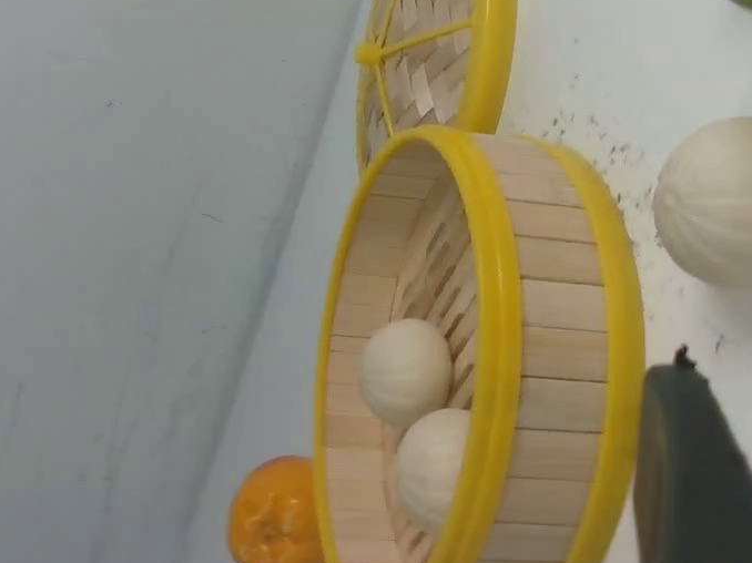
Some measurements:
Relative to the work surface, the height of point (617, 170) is 0.0 cm.
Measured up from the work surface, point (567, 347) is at 3.1 cm.
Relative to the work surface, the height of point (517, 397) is 5.0 cm.
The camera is 22.0 cm above the work surface.
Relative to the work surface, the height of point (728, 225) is 3.0 cm.
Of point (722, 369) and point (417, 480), point (417, 480) is higher.
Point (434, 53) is 2.5 cm above the work surface.
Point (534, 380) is 4.4 cm above the work surface.
